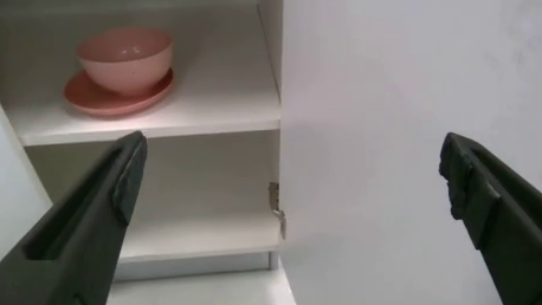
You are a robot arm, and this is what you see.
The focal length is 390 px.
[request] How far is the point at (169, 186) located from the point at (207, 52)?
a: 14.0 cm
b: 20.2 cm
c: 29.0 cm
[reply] c
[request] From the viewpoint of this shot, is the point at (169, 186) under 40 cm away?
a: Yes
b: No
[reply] b
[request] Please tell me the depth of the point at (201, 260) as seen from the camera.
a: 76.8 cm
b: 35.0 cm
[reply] a
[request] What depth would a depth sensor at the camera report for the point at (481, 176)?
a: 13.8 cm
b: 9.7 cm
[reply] b
